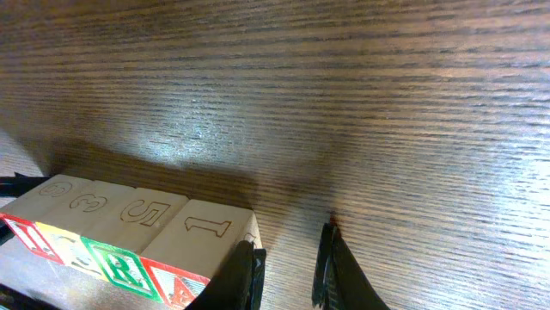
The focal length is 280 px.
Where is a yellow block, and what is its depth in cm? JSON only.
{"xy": [64, 240], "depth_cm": 11.4}
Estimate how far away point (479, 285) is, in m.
0.085
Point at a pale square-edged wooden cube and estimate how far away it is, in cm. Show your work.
Location: (79, 213)
Edge pixels: (67, 265), (92, 182)
Size in pixels = √((92 − 67)² + (265 − 182)²) = 87 px
True size ≈ 3.9 cm
Depth = focal length × true size ÷ size in pixels = 280 × 3.9 ÷ 87 = 12.6 cm
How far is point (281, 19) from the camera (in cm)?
6.7
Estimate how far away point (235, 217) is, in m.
0.104
